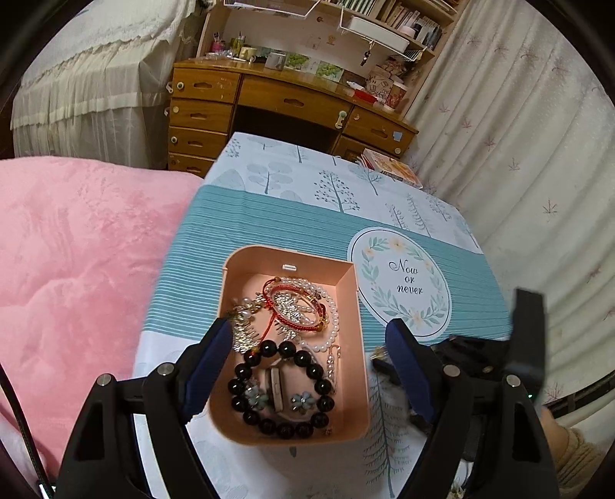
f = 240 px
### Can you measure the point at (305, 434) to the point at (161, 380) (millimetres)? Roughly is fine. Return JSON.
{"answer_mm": 142}

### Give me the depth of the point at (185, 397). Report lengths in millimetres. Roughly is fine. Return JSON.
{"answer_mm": 62}

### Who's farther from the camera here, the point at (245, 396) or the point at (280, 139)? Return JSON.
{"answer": "point at (280, 139)"}

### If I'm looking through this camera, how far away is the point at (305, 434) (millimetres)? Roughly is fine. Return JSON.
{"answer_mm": 153}

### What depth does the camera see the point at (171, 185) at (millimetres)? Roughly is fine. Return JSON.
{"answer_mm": 466}

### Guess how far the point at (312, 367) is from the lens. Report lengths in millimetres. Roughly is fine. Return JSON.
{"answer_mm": 183}

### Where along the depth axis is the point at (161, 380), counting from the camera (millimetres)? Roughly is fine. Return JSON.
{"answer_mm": 63}

